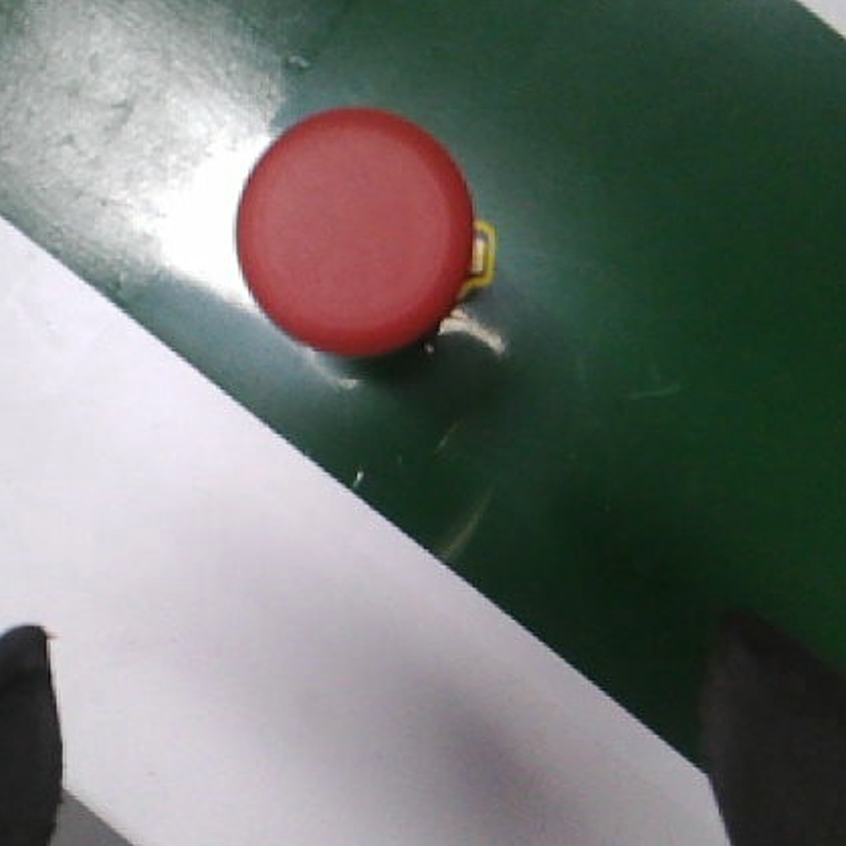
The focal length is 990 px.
[request] Teleop check — nudging the hand 4 cm forward, would it still be short of the red cap? Reply YES or NO.
[reply] YES.
[request] Using the camera on my hand, how far up or down is the red cap from where I point (centimeters)? Digits only. Count up as positive.
[reply] 4.7
